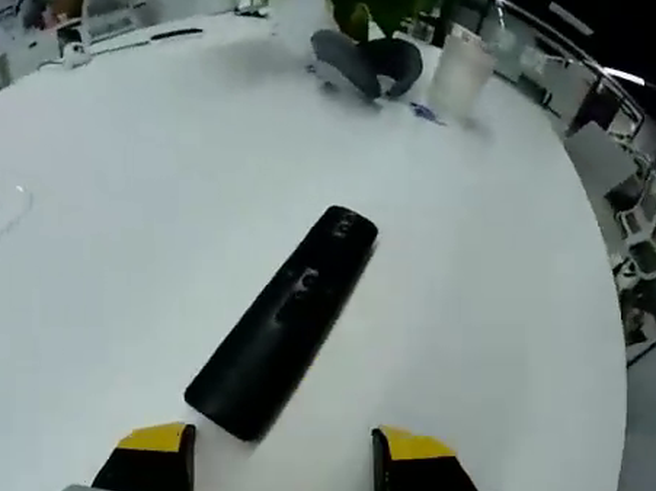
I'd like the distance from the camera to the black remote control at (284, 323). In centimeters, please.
Around 15.3cm.
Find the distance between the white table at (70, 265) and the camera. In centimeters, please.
Around 16.3cm.
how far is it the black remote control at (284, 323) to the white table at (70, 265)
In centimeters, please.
Around 14.3cm.
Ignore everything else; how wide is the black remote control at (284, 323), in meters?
Around 0.042m.
